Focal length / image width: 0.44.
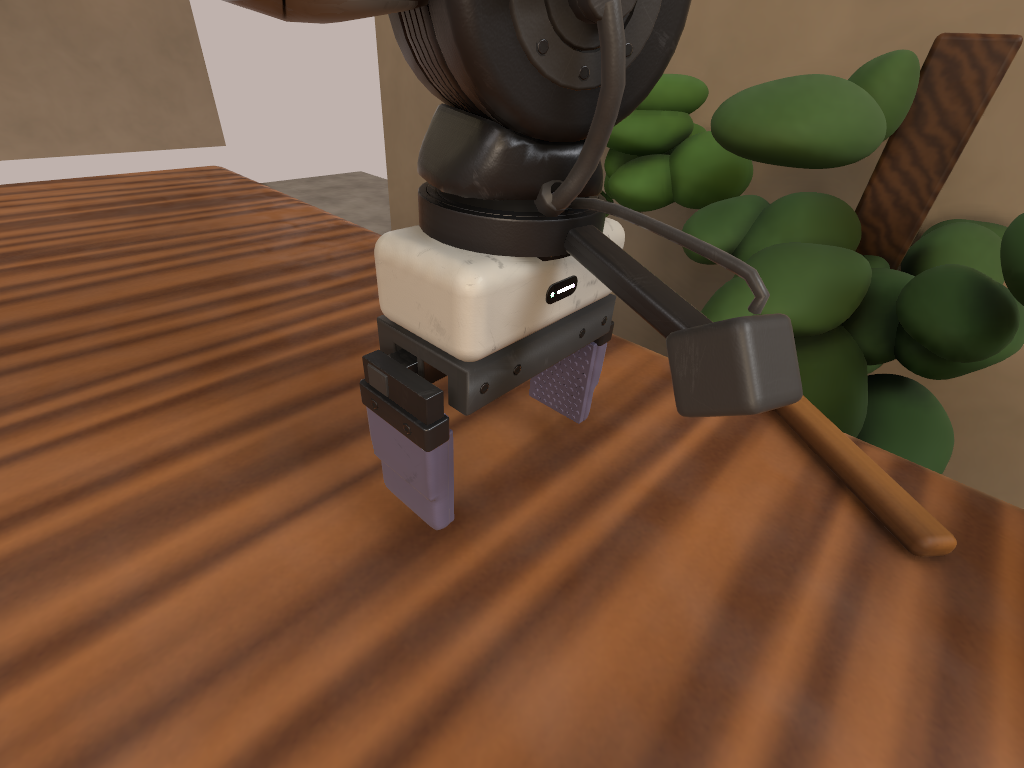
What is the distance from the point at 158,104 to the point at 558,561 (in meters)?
6.013

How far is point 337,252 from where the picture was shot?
19.84 inches

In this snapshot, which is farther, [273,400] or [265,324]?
[265,324]

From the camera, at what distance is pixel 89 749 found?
146 mm

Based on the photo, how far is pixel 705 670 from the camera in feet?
0.581

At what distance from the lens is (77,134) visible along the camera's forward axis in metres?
4.114

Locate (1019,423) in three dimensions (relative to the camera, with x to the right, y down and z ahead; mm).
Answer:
(1295, 101, 1206)

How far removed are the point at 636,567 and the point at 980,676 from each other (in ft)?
0.432

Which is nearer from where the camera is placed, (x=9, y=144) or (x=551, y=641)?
(x=551, y=641)

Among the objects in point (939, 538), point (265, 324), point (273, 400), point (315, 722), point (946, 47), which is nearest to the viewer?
point (315, 722)

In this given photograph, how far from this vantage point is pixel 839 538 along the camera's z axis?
0.763 ft

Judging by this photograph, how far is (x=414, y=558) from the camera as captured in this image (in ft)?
0.683

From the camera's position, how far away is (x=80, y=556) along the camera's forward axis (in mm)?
199

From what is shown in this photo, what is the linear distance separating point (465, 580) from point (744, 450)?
0.183m

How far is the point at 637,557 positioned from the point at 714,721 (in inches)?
2.59

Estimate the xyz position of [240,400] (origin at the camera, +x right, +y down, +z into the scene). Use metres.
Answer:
(-0.167, 0.010, 0.290)

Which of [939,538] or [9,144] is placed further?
[9,144]

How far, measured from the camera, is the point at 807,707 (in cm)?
16.9

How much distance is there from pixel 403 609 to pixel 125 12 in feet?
19.627

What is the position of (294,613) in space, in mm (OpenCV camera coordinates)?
(-85, 90, 185)

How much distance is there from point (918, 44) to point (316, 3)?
1.519 meters

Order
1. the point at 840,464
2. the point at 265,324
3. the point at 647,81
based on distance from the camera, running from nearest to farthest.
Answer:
the point at 647,81, the point at 840,464, the point at 265,324

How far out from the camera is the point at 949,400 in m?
1.283
